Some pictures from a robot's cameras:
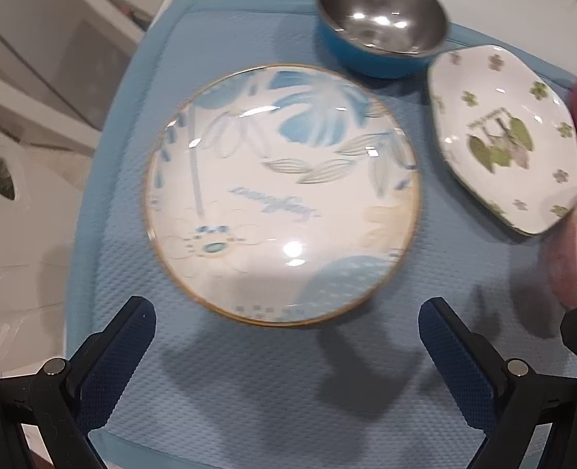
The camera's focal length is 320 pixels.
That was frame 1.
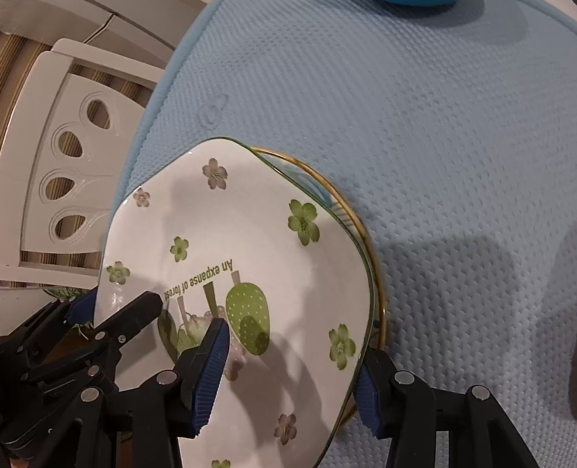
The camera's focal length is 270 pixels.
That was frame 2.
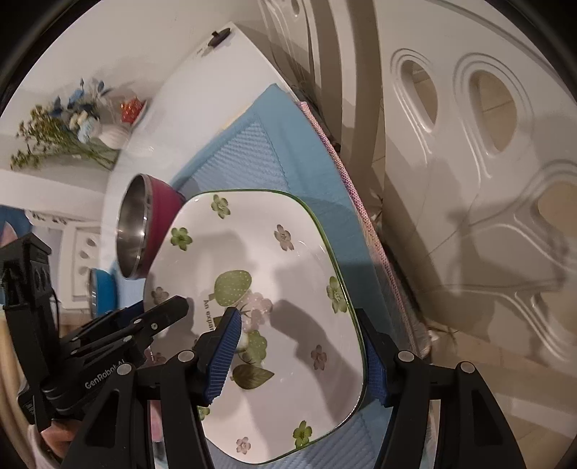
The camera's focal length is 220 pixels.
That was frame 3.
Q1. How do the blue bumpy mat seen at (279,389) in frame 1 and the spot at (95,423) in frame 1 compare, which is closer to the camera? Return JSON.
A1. {"answer": "spot at (95,423) in frame 1"}

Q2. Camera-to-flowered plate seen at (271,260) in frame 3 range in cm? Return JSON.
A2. {"answer_cm": 14.1}

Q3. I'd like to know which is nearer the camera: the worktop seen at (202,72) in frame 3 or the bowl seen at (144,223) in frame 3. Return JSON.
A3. {"answer": "bowl"}

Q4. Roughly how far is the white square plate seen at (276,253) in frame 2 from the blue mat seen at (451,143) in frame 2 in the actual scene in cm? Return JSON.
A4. {"answer_cm": 9.7}

